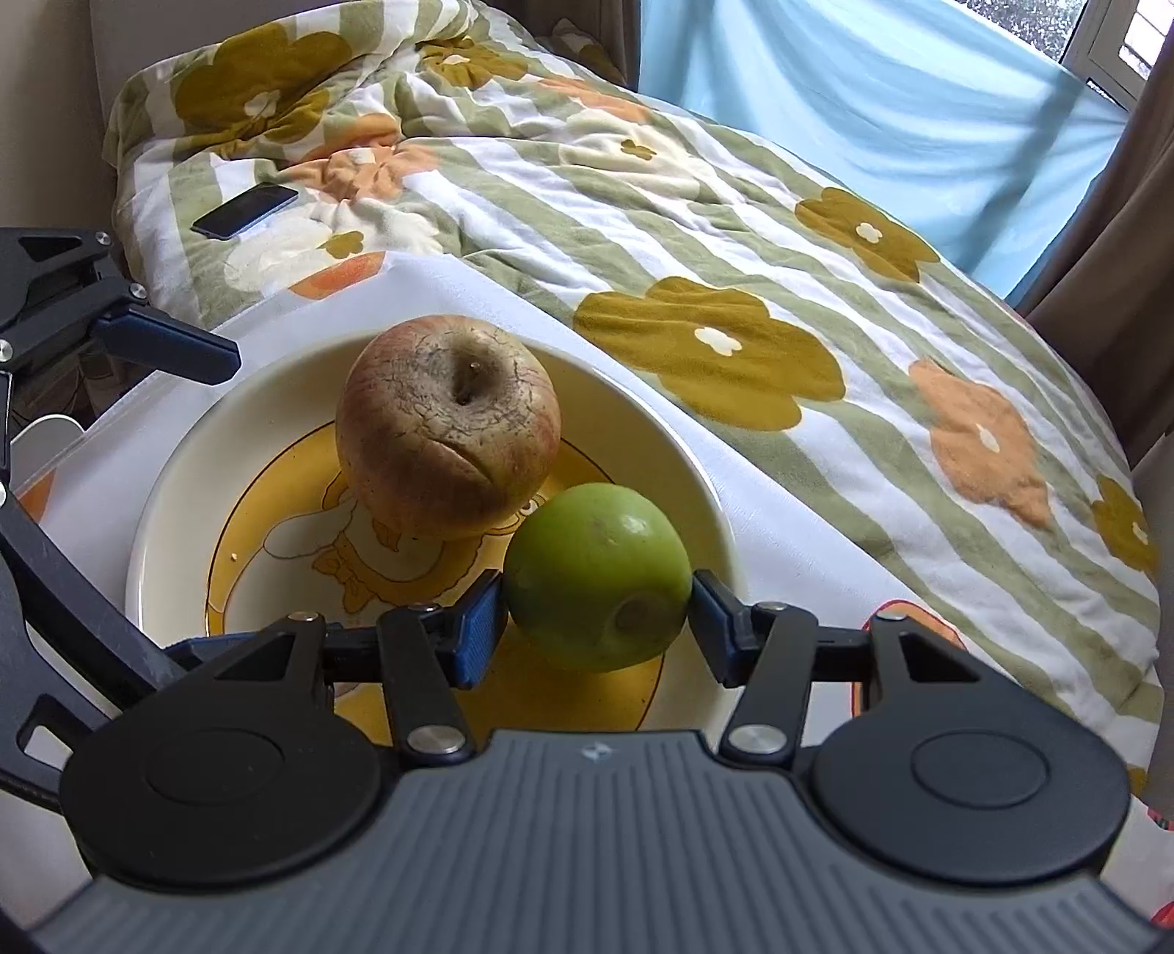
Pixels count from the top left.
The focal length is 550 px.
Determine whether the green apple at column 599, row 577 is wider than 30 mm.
Yes
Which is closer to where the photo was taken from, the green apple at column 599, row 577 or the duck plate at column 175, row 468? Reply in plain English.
The green apple, it seems.
